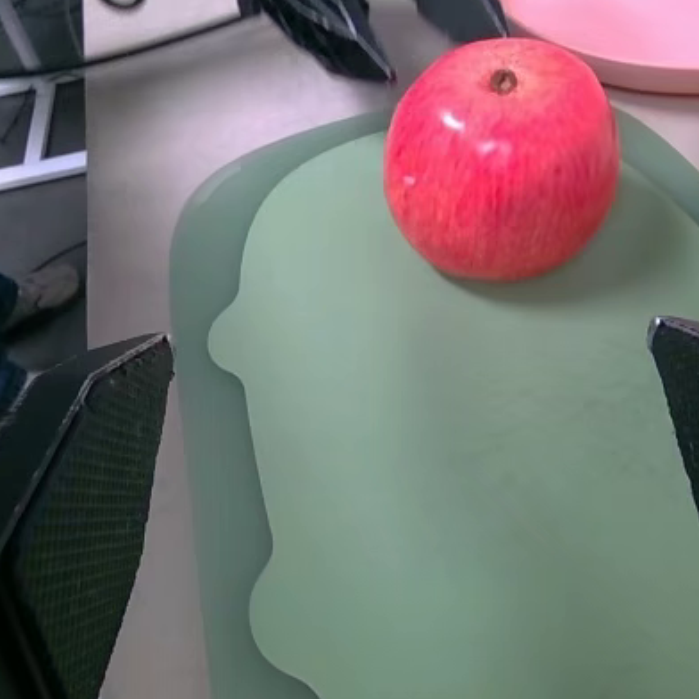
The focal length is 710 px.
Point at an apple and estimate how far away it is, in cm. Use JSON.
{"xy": [503, 147], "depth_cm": 20.6}
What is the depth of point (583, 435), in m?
0.21
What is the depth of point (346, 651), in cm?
17.5
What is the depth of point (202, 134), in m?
0.33
